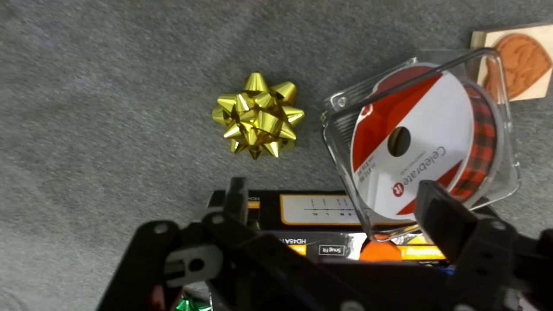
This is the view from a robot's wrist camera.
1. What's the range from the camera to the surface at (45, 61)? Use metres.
0.244 m
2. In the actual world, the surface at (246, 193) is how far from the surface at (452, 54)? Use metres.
0.201 m
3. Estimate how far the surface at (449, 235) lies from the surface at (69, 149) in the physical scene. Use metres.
0.296 m
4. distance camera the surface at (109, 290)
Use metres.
0.082 m
